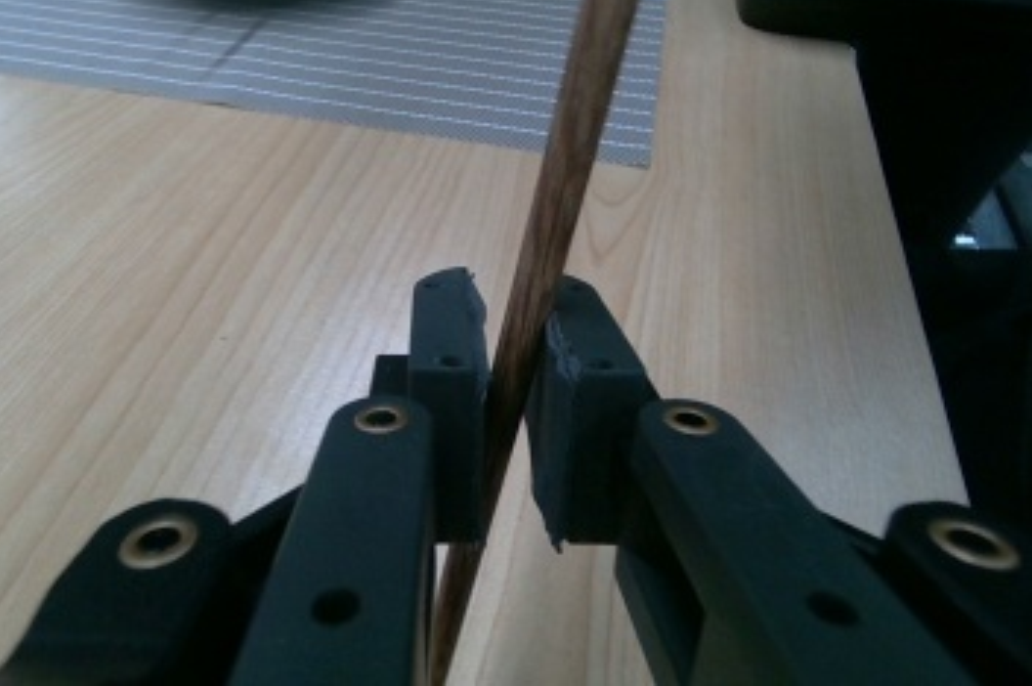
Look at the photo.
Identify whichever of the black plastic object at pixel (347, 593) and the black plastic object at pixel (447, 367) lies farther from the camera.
The black plastic object at pixel (447, 367)
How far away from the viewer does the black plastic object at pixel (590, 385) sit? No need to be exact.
8 cm
